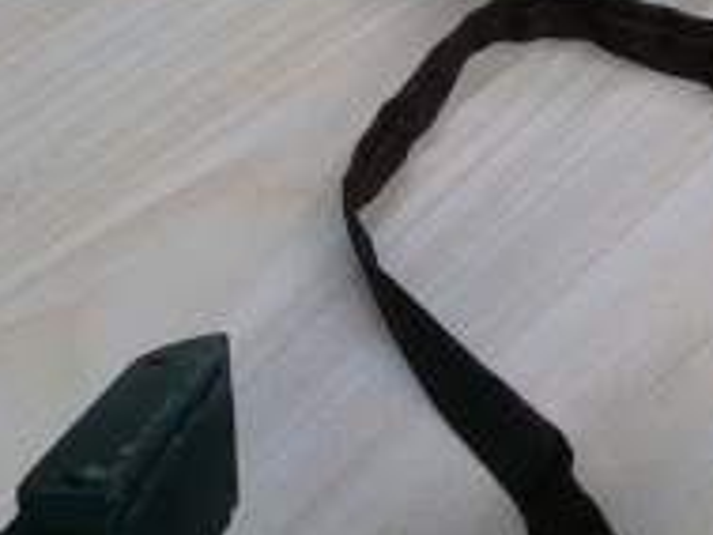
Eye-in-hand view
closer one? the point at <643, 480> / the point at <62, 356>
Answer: the point at <643, 480>
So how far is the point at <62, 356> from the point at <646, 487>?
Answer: approx 10.9 centimetres
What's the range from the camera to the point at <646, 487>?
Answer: Somewhere near 13.3 centimetres.
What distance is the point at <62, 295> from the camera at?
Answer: 16.4 centimetres from the camera.
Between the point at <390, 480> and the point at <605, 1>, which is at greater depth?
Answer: The point at <605, 1> is the more distant one.
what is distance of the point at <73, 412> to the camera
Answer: Close to 15.1 centimetres.
